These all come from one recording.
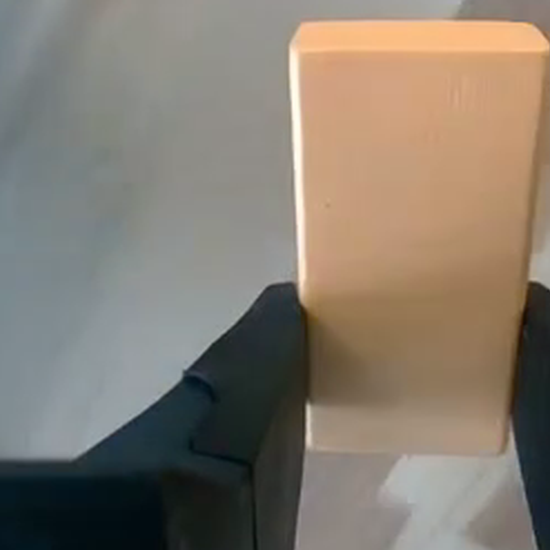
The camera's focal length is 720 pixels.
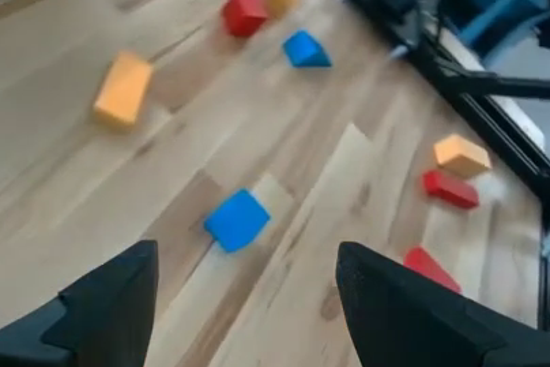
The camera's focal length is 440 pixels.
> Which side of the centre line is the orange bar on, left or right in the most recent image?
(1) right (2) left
(2) left
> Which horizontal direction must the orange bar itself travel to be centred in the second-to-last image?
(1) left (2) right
(1) left
